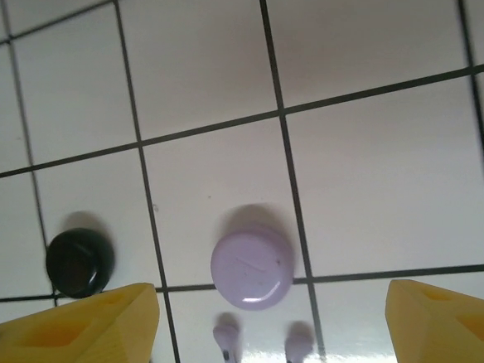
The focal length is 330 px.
The along-axis distance from the fingertips to the lilac charging case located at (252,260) works out to 73 millimeters.
